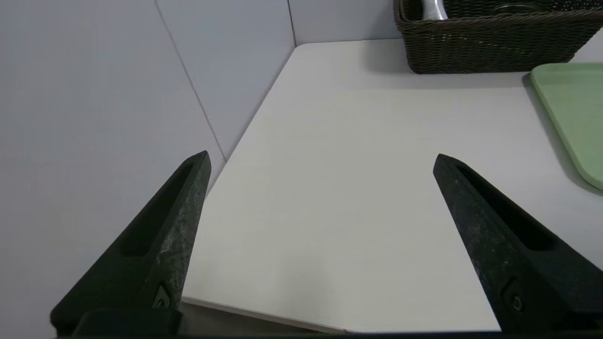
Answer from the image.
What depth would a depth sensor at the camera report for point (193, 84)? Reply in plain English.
Somewhere near 14.4 inches.
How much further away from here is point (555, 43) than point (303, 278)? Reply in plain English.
That's about 5.5 inches.
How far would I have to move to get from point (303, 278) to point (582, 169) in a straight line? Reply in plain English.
They're about 12.6 inches apart.
